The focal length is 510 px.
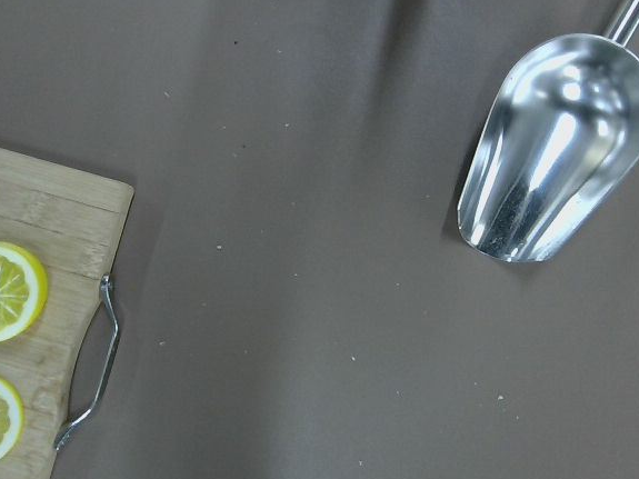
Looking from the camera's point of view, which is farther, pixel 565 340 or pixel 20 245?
pixel 565 340

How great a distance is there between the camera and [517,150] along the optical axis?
13.06 inches

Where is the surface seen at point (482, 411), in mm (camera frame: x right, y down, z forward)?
(111, 117, 350)

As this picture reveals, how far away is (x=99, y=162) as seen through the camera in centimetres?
35.2

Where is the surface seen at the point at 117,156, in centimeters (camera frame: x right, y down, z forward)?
(-13.9, -5.8, 35.3)

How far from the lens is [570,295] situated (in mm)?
356

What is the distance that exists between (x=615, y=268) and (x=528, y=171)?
98 mm

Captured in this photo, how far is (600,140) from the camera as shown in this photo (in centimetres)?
33.2

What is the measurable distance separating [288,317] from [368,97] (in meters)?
0.163

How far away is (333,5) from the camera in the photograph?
363 mm

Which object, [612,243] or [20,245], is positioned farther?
[612,243]

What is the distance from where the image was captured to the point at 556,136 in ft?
1.094

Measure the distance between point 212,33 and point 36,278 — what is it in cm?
20.1

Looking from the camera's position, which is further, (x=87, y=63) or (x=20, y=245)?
(x=87, y=63)

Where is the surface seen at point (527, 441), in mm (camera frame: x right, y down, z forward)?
(141, 137, 350)

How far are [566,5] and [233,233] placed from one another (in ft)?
0.942

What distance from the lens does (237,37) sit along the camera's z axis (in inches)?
14.16

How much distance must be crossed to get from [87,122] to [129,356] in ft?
0.535

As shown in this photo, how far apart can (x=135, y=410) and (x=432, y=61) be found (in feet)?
1.035

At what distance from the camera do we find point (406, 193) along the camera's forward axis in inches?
14.05

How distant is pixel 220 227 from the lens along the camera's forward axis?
0.353 meters
